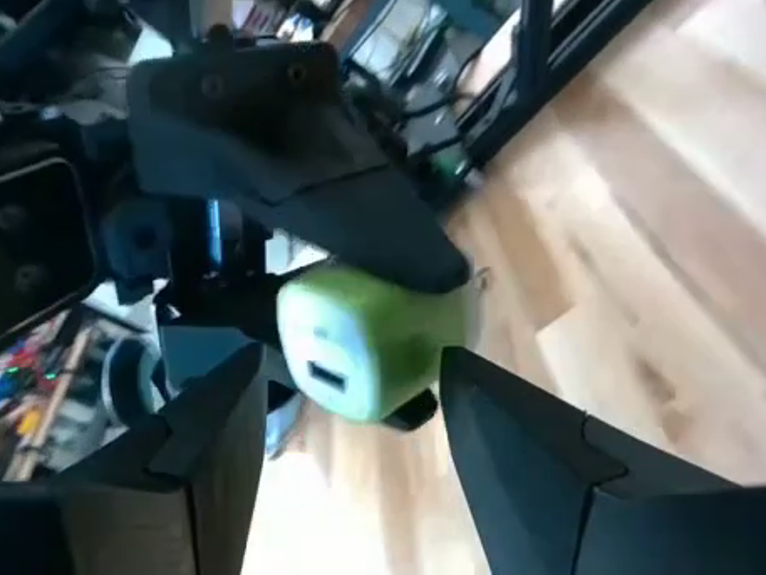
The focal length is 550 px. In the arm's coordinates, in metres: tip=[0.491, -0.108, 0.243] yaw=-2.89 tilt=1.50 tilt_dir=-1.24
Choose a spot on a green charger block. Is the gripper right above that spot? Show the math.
Green charger block: pixel (364, 344)
Going straight down, the gripper lands at: (366, 372)
Error right in the picture ≈ 0.005 m
Error up in the picture ≈ 0.000 m
Picture right, in the arm's axes = (cos(yaw), sin(yaw)) = (cos(-2.89), sin(-2.89)) = (-0.969, -0.249)
Picture up, in the arm's axes = (-sin(yaw), cos(yaw)) = (0.249, -0.969)
Move = error right × picture right + error up × picture up = 0.005 × (-0.969, -0.249) + 0.000 × (0.249, -0.969) = (-0.005, -0.001) m
Goal = tip + move = (0.491, -0.108) + (-0.005, -0.001) = (0.486, -0.109) m
Distance to move = √((-0.005)² + (-0.001)²) = 0.005 m
Lined up (within 0.02 m)? 0.005 < 0.02, so yes
